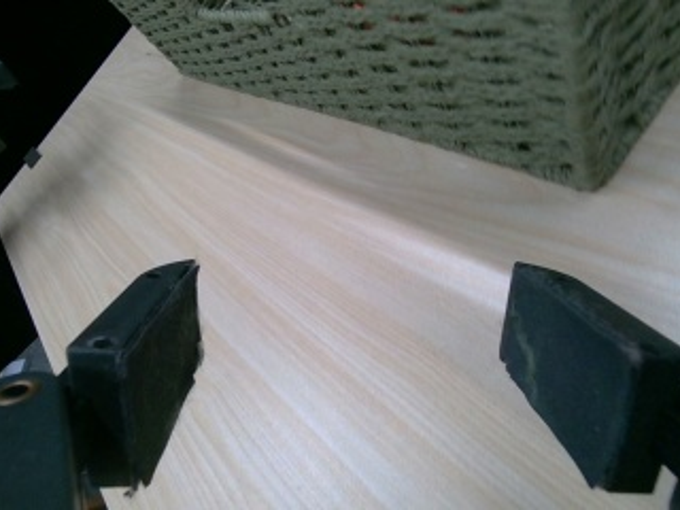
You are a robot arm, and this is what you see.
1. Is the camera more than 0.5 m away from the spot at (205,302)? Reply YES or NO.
NO
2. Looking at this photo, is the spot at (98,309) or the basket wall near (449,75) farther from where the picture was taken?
the spot at (98,309)
